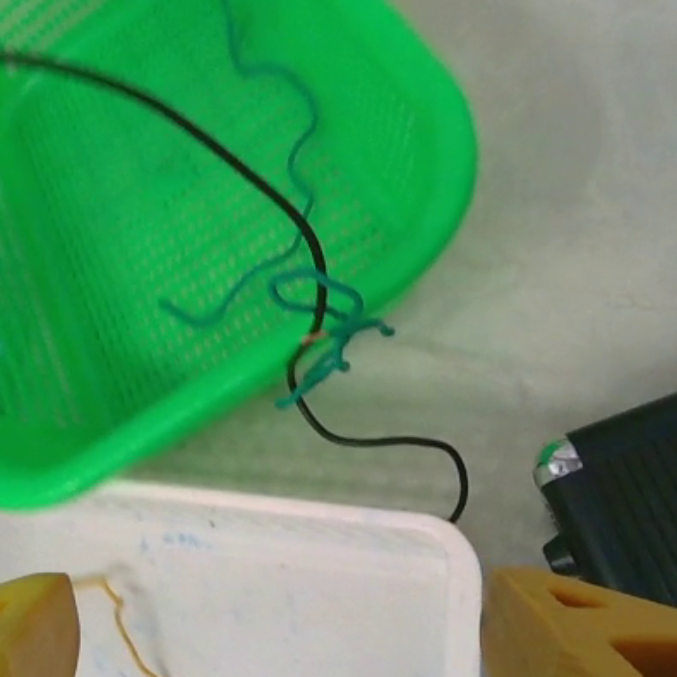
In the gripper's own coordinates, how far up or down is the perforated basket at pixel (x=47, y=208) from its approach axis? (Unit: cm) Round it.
4 centimeters down
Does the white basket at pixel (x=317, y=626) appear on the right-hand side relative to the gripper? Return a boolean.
True
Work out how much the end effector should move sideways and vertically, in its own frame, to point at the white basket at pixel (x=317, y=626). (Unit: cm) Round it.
2 centimeters to the right; 17 centimeters down
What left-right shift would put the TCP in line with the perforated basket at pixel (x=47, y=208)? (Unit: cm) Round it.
15 centimeters to the left
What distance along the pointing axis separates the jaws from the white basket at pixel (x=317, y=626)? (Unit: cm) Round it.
Approximately 15 centimeters
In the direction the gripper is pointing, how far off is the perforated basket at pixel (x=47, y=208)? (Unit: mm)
Approximately 372 millimeters
